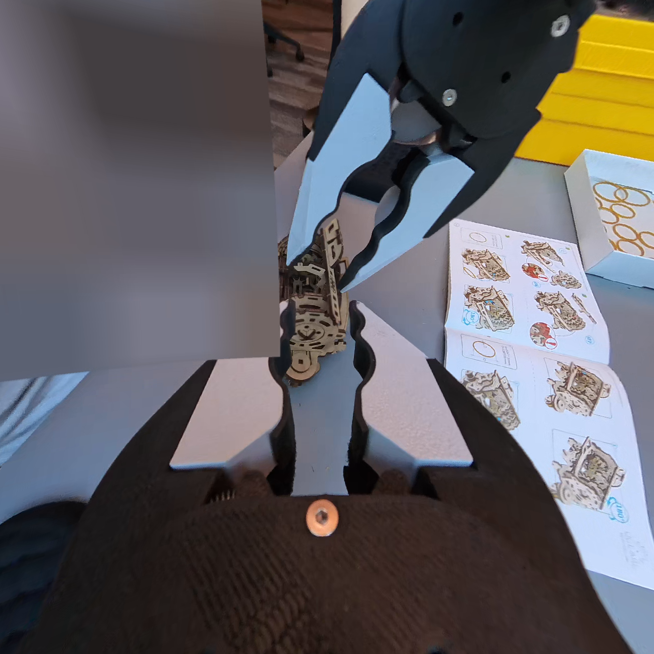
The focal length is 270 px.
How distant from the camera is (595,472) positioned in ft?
0.642

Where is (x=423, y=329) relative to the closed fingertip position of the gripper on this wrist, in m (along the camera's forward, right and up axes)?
(0.098, 0.090, -0.016)

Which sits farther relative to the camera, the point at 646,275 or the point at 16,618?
the point at 646,275

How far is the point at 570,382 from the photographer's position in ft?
0.730

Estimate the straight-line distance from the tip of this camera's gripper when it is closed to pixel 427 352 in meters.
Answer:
0.131

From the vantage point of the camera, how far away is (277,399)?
79 mm

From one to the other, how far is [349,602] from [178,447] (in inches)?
1.90

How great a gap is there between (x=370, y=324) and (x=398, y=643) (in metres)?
0.088

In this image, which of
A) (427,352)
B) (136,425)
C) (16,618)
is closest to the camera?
(16,618)

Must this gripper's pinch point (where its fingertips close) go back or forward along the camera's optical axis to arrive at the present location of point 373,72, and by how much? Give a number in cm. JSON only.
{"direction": "back", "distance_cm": 3.8}

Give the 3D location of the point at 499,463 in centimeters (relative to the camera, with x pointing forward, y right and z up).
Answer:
(6.3, 4.0, -3.1)

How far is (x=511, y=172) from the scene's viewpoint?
0.376 metres

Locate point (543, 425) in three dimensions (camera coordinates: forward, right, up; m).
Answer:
(0.208, 0.165, -0.075)

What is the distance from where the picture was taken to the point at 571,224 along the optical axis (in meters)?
0.329

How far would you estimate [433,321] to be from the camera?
0.841 ft

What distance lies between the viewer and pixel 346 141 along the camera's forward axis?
0.130m

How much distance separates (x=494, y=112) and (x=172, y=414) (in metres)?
0.174

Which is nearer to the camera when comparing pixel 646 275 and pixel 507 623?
pixel 507 623

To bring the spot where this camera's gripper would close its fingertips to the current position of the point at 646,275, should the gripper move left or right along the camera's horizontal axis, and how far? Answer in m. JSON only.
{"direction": "right", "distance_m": 0.320}

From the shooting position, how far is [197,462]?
0.063 metres

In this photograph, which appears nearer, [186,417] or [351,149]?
[186,417]

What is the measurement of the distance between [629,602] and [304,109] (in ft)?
7.761

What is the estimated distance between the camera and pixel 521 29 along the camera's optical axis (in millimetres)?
106

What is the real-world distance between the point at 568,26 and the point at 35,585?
355 mm

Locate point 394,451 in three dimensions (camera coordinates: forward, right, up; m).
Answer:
(0.066, 0.016, -0.030)

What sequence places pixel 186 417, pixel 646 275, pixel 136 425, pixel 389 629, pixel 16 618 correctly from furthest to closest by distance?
pixel 646 275 → pixel 136 425 → pixel 16 618 → pixel 186 417 → pixel 389 629

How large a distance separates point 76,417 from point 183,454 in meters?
0.208
